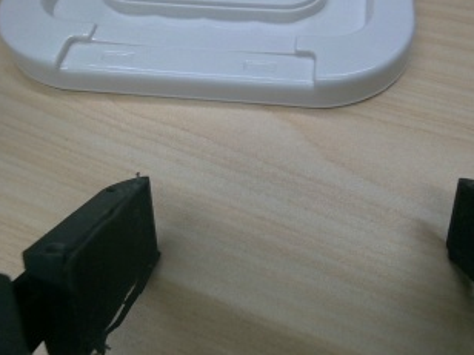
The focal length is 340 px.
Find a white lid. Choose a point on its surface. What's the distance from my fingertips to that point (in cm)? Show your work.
Where the fingertips would meet: at (296, 189), depth: about 11.2 cm
White lid: at (288, 45), depth: about 13.1 cm
Forward = object depth - fingertip depth = 13.1 - 11.2 = 1.9 cm
Right of the fingertips: about -0.2 cm
Down from the fingertips: about -5.6 cm
Total distance = sqrt(forward^2 + right^2 + down^2) = sqrt(1.9^2 + (-0.2)^2 + (-5.6)^2) = 5.9 cm
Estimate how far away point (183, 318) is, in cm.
9.1
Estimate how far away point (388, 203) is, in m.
0.106
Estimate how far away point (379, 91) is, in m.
0.125
